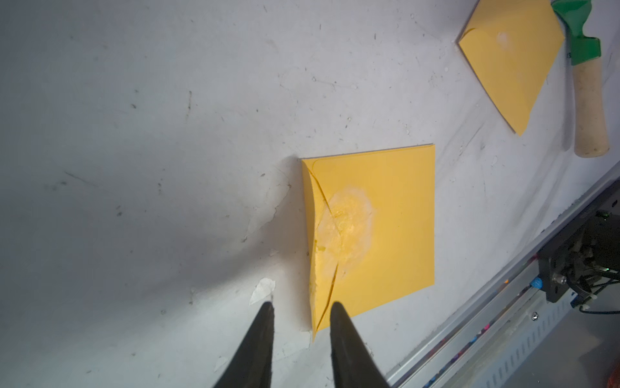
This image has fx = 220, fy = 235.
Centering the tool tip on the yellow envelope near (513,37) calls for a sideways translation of 0.178m to the right.
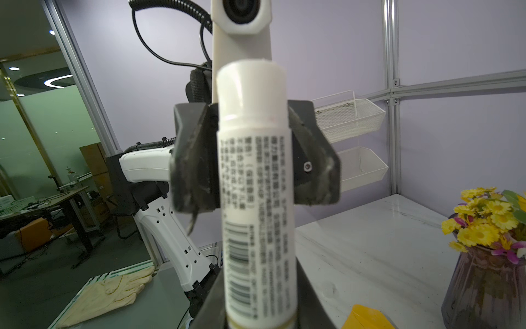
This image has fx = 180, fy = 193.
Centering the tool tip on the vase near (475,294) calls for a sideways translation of 0.345m to the right.
